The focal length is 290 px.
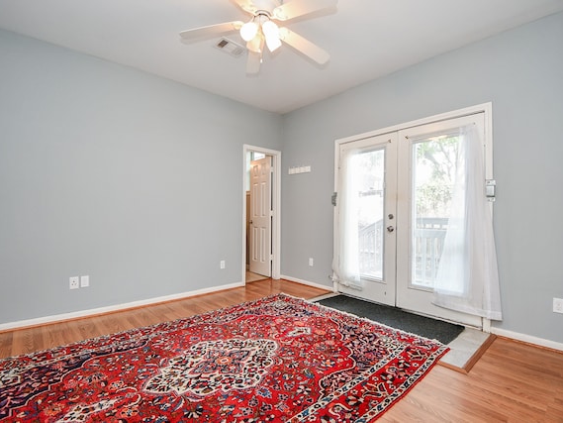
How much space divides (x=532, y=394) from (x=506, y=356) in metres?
0.54

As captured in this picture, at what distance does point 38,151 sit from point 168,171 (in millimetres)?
1278

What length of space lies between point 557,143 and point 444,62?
130 centimetres

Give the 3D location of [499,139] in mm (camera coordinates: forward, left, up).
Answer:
(2676, -2006, 668)

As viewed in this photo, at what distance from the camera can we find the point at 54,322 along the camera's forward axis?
279cm

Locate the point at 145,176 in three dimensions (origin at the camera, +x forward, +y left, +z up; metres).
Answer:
(3.41, 1.64, 0.42)

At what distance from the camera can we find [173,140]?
364 cm

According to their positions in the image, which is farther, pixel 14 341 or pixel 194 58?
pixel 194 58

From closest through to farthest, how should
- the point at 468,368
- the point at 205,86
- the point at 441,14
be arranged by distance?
the point at 468,368 < the point at 441,14 < the point at 205,86

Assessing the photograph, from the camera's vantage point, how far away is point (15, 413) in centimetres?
149

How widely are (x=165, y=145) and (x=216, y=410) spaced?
9.84ft

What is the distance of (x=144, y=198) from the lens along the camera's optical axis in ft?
11.2

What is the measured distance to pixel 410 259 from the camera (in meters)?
3.24

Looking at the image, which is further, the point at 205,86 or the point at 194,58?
the point at 205,86

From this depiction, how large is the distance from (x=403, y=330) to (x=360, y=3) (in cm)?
286

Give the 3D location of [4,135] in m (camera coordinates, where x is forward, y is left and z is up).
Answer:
(2.58, 2.55, 0.70)

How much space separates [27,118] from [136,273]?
189 centimetres

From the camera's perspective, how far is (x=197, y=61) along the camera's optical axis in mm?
3186

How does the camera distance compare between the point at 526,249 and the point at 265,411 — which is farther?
the point at 526,249

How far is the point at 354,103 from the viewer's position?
12.6ft

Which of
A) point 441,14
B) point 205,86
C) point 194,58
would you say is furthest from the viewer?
point 205,86

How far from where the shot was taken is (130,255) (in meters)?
3.29

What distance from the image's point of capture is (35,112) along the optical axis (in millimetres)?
2717
